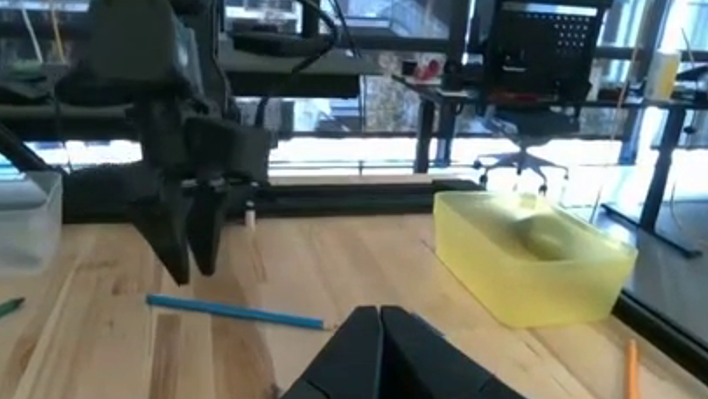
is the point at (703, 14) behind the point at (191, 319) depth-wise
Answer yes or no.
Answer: Yes
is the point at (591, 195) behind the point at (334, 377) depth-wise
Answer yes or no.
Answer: Yes
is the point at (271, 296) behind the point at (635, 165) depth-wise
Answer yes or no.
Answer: No
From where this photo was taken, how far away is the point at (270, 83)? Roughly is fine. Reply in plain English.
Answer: Somewhere near 106 centimetres.
